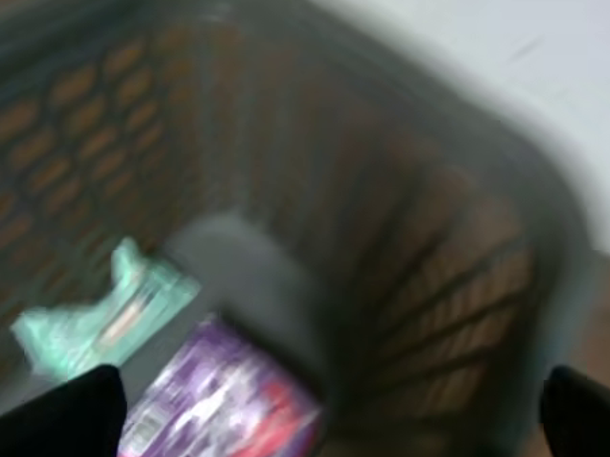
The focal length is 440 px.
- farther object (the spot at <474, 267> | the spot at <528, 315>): The spot at <474, 267>
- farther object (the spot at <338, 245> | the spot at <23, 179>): The spot at <338, 245>
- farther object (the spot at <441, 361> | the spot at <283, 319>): The spot at <283, 319>
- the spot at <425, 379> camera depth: 270 mm
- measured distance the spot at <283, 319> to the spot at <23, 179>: 239 mm
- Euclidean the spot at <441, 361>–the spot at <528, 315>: 73 mm
